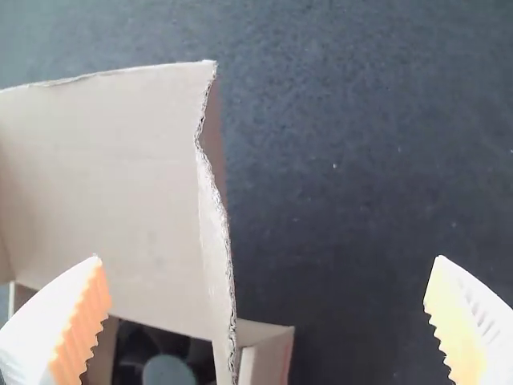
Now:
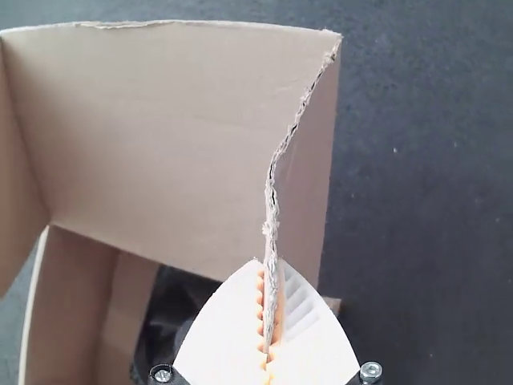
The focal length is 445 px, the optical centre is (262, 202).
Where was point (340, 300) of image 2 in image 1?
[293, 328]
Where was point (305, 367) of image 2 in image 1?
out of view
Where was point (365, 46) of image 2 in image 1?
[294, 58]
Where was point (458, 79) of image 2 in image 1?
[397, 74]
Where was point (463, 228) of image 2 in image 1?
[417, 237]
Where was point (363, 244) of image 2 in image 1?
[312, 267]
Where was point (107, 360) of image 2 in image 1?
out of view
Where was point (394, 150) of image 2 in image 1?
[334, 165]
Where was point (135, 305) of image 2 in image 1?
[111, 347]
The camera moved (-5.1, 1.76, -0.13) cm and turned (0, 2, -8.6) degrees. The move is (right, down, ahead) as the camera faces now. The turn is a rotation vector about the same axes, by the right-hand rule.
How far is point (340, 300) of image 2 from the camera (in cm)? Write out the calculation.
Same point in image 1: (293, 328)
Lens distortion: small
Corrected for the turn = (293, 328) rotated by (0, -2, 8.6) degrees = (258, 330)
Disparity in x = 258 - 340 = -82 px
Pixels from centre = 258 - 262 = -4 px
Depth = (focal length * move right - pixels from centre * move ahead) / disparity = (445 * (-5.1) - (-4) * (-0.13)) / (-82) = (-2269.5 - 0.52) / (-82) = -2270.02 / (-82) = 27.7 cm
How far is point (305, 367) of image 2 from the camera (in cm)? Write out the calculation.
Same point in image 1: out of view, so can't triangulate
Depth: about 10.7 cm
